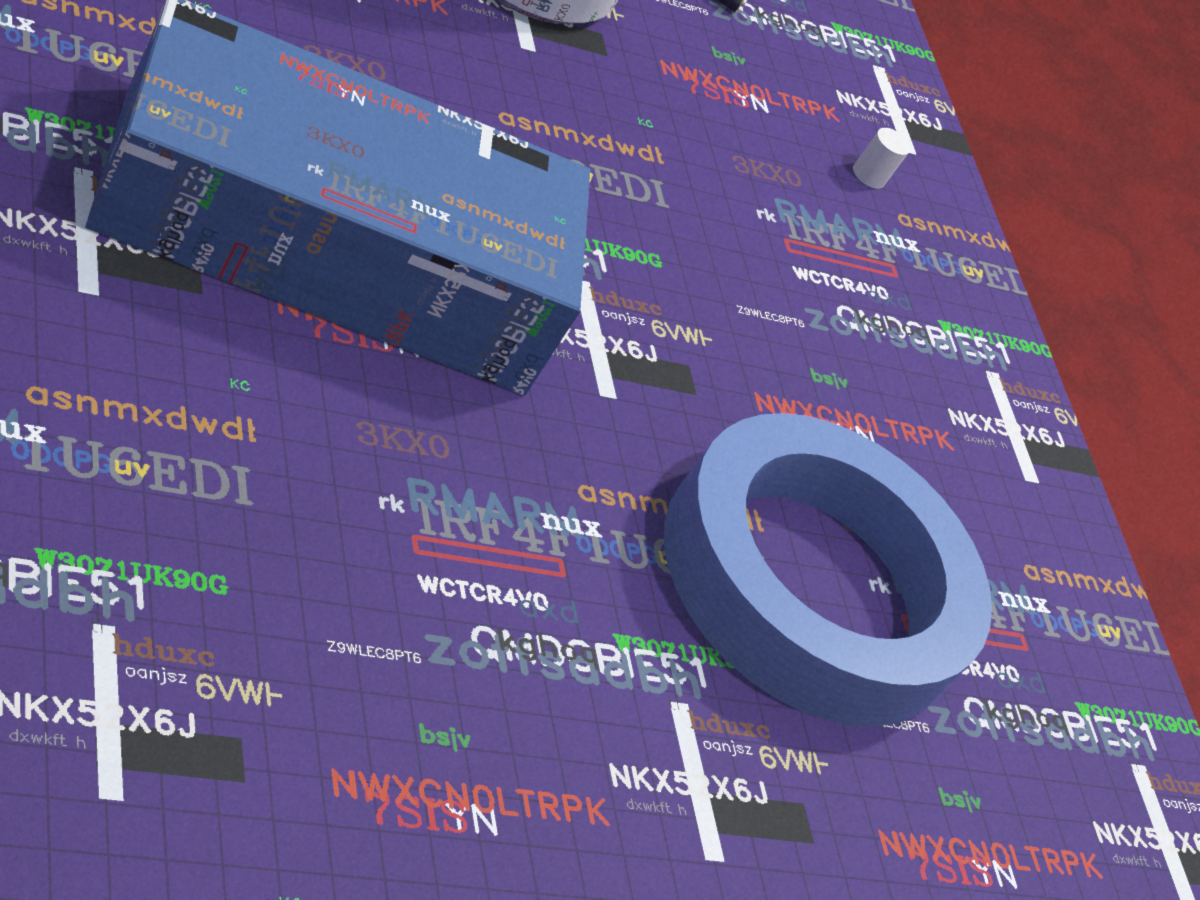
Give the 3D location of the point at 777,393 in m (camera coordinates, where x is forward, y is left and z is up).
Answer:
(0.834, -0.064, 0.020)

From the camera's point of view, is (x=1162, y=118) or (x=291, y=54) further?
(x=1162, y=118)

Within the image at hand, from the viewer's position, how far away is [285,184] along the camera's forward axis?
0.716 meters

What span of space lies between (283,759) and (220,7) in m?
0.320

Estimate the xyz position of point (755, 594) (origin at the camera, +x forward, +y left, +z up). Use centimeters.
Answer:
(72.2, -4.9, -4.5)

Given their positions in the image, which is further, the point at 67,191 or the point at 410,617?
the point at 67,191

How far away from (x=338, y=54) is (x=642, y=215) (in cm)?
12.7

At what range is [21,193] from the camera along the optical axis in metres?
0.724

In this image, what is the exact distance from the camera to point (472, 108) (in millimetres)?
861

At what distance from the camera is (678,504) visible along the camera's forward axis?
2.477 feet

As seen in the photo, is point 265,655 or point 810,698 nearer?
point 265,655

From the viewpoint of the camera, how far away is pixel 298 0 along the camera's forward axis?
85.5cm

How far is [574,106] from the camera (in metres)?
0.892

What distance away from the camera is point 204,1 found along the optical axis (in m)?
0.829

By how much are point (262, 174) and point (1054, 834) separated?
1.080ft

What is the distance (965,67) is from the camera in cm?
247.8

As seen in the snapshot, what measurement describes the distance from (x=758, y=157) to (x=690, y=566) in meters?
0.247

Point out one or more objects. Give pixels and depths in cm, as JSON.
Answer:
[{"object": "box", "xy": [345, 198], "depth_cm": 72.4}, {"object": "cap", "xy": [881, 158], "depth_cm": 94.1}]
